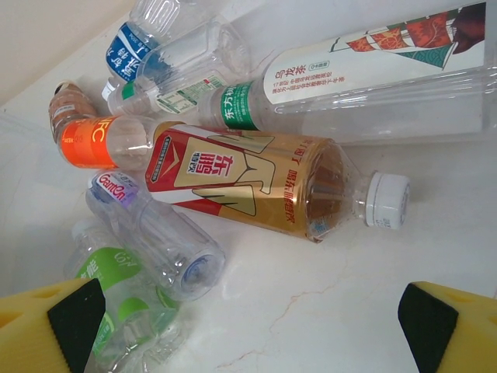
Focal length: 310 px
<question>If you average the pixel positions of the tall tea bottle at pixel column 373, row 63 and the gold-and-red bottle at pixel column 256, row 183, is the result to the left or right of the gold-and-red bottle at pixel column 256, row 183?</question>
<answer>right</answer>
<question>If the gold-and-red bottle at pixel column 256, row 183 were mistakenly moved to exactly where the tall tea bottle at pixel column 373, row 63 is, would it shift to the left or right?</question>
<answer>right</answer>
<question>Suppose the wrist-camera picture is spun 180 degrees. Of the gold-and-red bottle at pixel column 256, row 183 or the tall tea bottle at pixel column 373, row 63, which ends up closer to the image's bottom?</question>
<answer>the tall tea bottle</answer>
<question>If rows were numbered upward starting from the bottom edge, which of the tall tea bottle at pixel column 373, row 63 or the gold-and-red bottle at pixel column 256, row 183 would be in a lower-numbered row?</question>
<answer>the gold-and-red bottle</answer>
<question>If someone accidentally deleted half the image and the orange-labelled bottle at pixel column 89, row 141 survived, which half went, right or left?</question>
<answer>right</answer>
